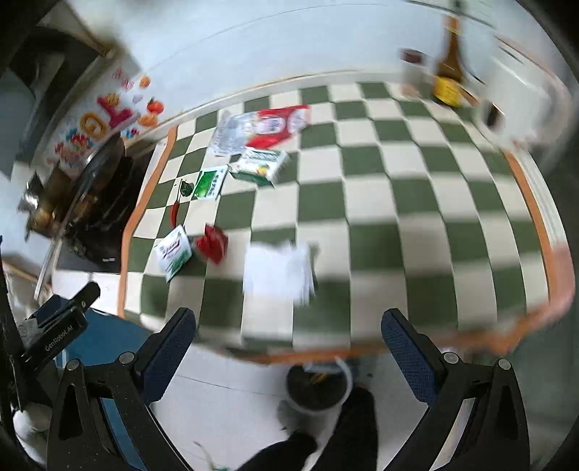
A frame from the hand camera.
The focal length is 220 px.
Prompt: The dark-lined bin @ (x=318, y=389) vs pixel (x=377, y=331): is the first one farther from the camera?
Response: yep

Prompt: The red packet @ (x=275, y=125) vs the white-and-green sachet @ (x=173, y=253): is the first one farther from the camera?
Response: yep

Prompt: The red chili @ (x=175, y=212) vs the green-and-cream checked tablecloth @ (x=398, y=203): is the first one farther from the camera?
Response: yep

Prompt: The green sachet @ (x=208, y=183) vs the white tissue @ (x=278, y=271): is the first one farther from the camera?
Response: yep

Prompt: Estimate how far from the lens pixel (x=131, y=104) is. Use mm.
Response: Roughly 465 millimetres from the viewpoint.

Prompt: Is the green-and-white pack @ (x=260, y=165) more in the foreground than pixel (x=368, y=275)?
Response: nope

